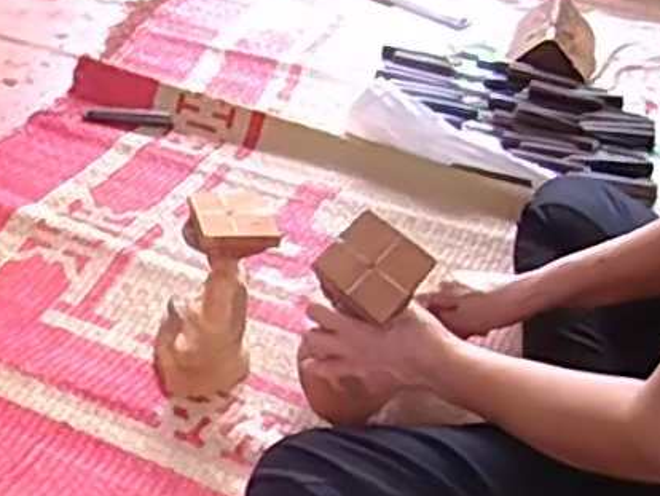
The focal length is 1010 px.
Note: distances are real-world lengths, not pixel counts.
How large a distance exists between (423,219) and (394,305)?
403mm

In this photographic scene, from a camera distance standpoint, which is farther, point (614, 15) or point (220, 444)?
point (614, 15)

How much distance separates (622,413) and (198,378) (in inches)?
16.82

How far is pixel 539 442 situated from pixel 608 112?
83.8 cm

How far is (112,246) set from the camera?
3.669ft

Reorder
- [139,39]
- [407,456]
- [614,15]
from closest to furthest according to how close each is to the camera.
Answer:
1. [407,456]
2. [139,39]
3. [614,15]

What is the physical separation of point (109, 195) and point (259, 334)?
31.5cm

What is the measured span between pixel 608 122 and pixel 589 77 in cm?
15.3

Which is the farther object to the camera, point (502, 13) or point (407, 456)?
point (502, 13)

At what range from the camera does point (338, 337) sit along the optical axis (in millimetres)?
840

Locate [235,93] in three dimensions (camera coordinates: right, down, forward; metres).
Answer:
(-0.133, -0.216, 1.419)

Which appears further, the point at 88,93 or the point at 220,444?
the point at 88,93

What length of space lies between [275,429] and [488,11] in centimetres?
101.2

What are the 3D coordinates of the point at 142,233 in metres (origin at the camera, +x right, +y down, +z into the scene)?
(-0.214, -0.016, 1.148)

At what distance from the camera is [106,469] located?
2.801 feet

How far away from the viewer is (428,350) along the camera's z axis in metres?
0.805

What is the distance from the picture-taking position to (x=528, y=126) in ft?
4.583

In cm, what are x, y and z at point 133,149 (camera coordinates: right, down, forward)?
(-25.2, -12.6, 129.2)

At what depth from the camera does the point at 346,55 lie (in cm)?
155.9

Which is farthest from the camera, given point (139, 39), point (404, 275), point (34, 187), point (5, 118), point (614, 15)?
point (614, 15)

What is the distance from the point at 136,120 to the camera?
134.4cm

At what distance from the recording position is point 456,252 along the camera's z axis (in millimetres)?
1183

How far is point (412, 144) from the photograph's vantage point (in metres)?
1.298
